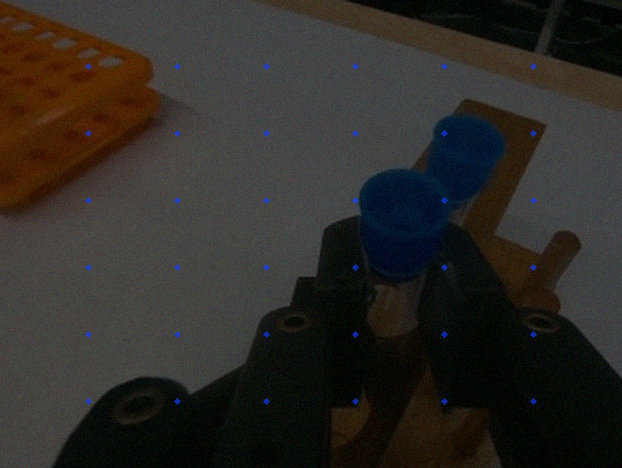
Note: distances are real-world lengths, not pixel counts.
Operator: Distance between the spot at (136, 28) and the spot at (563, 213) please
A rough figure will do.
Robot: The segment joining the spot at (136, 28) and the spot at (563, 213) has a length of 40 cm.
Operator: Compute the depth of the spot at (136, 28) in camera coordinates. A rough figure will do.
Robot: The distance between the lens and the spot at (136, 28) is 42 cm.
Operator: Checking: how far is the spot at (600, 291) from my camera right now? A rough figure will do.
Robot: The camera is separated from the spot at (600, 291) by 21 cm.
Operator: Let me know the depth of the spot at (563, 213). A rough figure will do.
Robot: Relative to the camera, the spot at (563, 213) sits at a depth of 24 cm.
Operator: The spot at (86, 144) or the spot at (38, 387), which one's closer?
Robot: Comparing the spot at (38, 387) with the spot at (86, 144), the nearer to the camera is the spot at (38, 387).
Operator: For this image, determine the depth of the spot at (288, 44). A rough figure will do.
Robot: As far as I can tell, the spot at (288, 44) is 39 cm from the camera.
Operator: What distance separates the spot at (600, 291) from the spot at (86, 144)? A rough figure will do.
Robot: Straight-line distance, the spot at (600, 291) to the spot at (86, 144): 30 cm.
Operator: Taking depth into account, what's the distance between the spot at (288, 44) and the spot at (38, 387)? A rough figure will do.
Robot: A string stretched from the spot at (288, 44) to the spot at (38, 387) would measure 32 cm.
